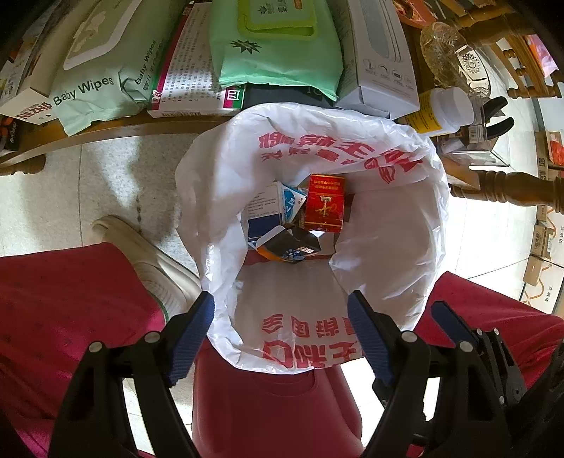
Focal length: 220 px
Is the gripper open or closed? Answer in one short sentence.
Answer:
The gripper is open.
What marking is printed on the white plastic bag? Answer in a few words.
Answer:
Red printed lettering
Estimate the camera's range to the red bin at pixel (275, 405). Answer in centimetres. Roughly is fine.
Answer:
22cm.
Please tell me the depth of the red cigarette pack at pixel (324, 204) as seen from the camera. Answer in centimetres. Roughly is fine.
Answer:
31cm.
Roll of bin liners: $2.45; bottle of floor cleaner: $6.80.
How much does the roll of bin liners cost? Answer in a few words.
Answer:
$2.45
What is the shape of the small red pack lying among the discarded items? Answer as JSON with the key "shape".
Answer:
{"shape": "rectangular"}
